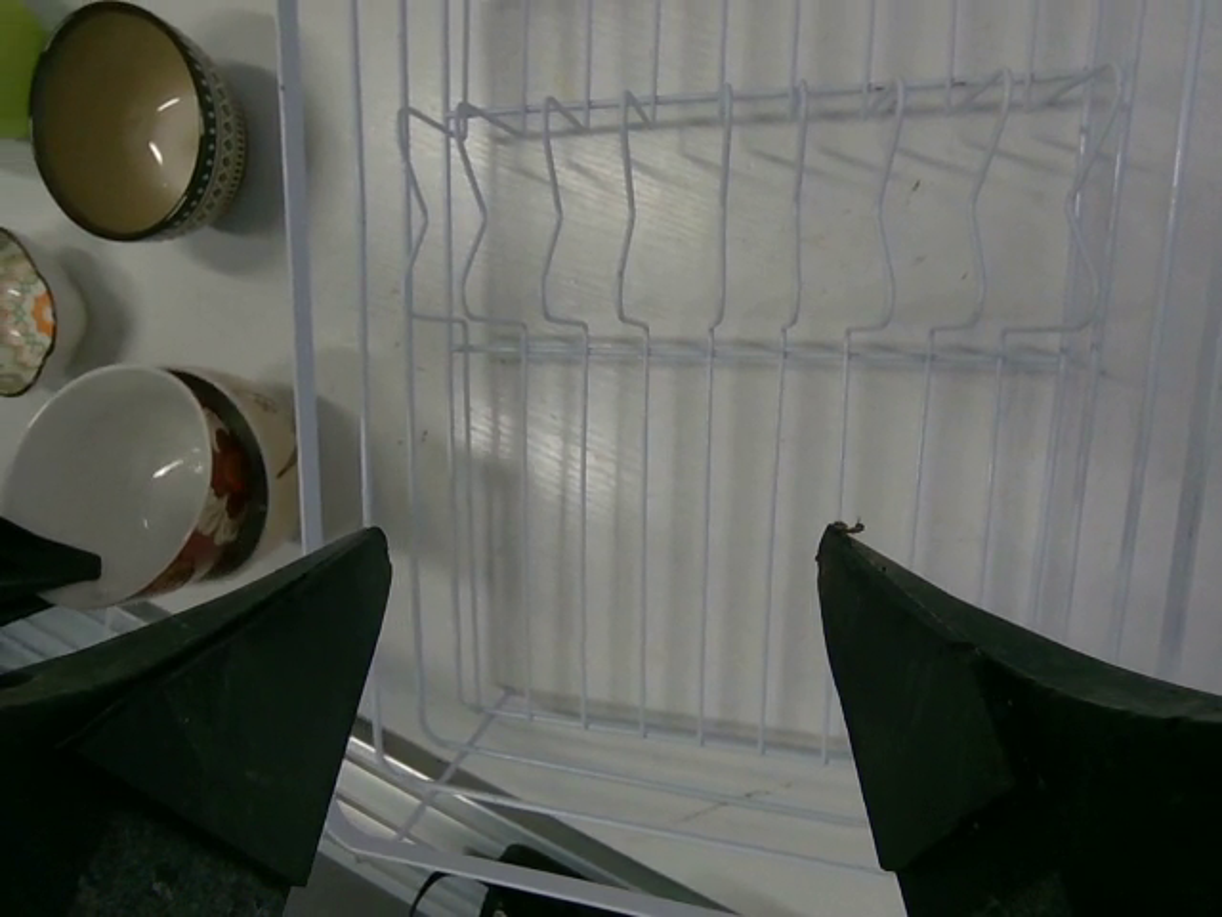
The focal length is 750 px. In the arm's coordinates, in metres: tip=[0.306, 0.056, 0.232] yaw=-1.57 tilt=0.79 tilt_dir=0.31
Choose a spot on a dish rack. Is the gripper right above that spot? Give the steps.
Dish rack: at (764, 354)
Where the gripper would land: (756, 433)
Error right in the image ≈ 0.003 m
Error up in the image ≈ 0.037 m
Image right, in the arm's axes = (cos(yaw), sin(yaw)) = (cos(-1.57), sin(-1.57)) = (0.001, -1.000)
Image up, in the arm's axes = (-sin(yaw), cos(yaw)) = (1.000, 0.001)
Move = error right × image right + error up × image up = 0.003 × (0.001, -1.000) + 0.037 × (1.000, 0.001) = (0.037, -0.003) m
Goal = tip + move = (0.306, 0.056) + (0.037, -0.003) = (0.343, 0.053) m
Length of the move = √(0.037² + (-0.003)²) = 0.037 m
Lined up (within 0.02 m)? 0.037 ≥ 0.02, so no
